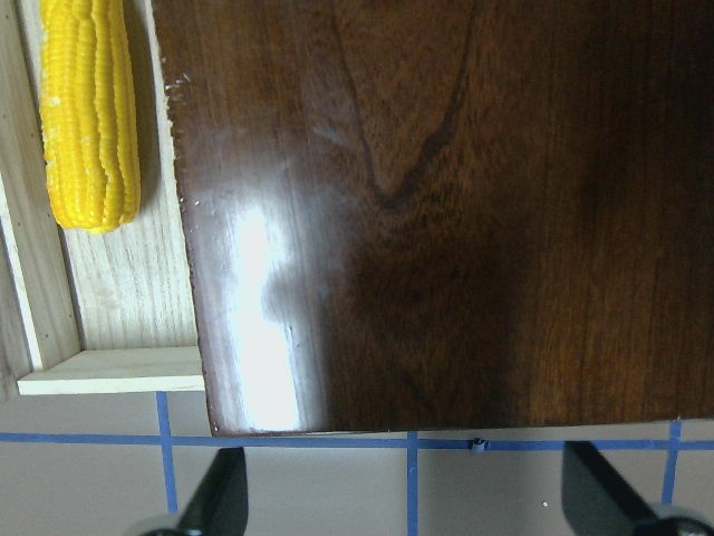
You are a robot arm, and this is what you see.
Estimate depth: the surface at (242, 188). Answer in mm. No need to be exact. 241 millimetres.
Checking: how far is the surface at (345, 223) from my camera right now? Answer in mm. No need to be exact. 242 millimetres.
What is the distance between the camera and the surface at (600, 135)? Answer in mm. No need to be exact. 227 millimetres.
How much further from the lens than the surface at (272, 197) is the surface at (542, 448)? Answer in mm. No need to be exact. 242 millimetres.
